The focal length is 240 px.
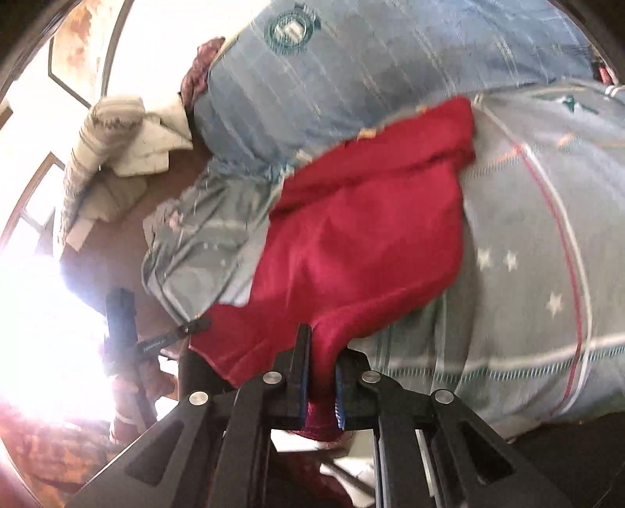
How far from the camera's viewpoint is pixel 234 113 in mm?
588

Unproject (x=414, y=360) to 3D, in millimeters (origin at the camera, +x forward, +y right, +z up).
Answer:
(186, 84, -80)

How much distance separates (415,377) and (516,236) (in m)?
0.150

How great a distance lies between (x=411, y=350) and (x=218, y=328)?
0.734ft

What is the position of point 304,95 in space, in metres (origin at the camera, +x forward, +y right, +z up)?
(0.477, -0.031, 0.420)

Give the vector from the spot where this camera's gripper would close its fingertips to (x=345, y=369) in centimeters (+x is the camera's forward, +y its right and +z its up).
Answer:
(-4.2, 1.0, -0.3)

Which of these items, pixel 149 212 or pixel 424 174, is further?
pixel 149 212

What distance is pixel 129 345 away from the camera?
0.719 ft

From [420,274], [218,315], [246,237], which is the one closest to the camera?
[420,274]

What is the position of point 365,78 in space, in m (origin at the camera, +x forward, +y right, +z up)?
(0.388, 0.103, 0.402)

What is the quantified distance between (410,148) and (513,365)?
0.276 metres

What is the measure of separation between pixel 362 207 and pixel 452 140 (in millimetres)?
145

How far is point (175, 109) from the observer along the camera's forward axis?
0.645 meters

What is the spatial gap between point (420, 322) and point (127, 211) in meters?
0.895

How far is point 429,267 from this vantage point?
19.0 centimetres

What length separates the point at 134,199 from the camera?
634mm

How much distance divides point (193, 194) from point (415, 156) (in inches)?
26.85

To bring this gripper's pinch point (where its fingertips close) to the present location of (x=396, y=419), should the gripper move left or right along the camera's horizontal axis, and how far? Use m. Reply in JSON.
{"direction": "right", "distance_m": 0.023}

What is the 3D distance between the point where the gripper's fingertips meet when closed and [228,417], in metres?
0.073

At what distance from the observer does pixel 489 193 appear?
18.7 cm

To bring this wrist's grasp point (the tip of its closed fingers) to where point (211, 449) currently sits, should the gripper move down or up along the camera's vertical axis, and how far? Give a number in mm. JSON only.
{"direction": "down", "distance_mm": 19}

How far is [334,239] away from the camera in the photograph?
0.296 m

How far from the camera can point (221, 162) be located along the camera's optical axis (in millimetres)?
713

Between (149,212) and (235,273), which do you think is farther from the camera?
(149,212)

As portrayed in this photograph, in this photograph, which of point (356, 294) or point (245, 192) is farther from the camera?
point (245, 192)

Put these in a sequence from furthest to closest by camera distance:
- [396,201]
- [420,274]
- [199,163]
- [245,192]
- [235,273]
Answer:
[199,163] → [245,192] → [235,273] → [396,201] → [420,274]

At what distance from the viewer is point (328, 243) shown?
0.976 feet
